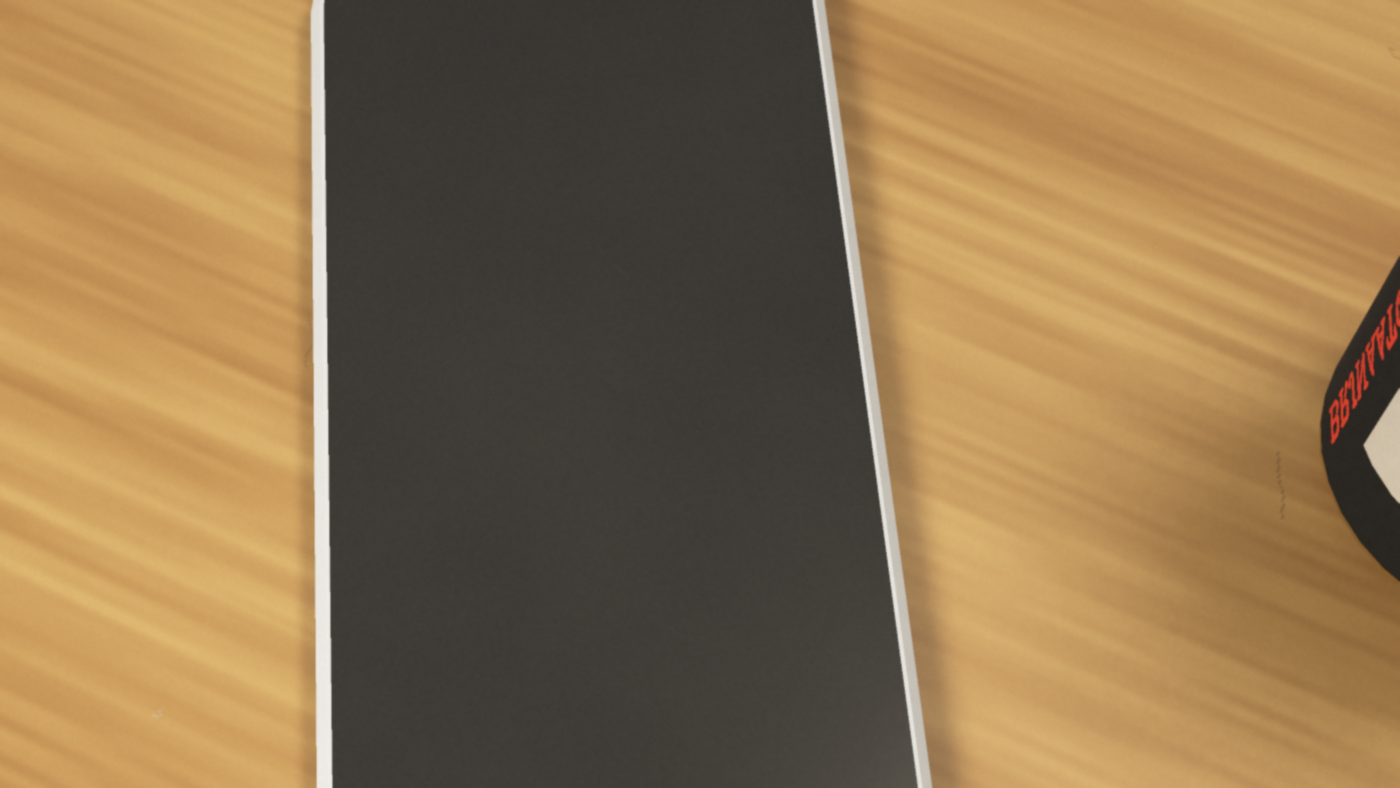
Q: From where this photo was taken, how far away is the spot at (238, 182), in m? Answer in JSON.
A: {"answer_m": 0.34}
Q: Is the spot at (416, 267) in excess of 0.16 m from the lens? Answer in JSON.
A: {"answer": true}
Q: I want to know how far the spot at (1005, 281) is from the camera. In m, please. Answer in JSON.
A: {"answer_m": 0.33}
Q: What's the distance from my viewpoint to the spot at (317, 69), in m? Answer in JSON.
A: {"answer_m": 0.34}
Q: Tell me the distance from the viewpoint to the spot at (82, 500). In m, please. Answer in JSON.
A: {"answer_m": 0.31}
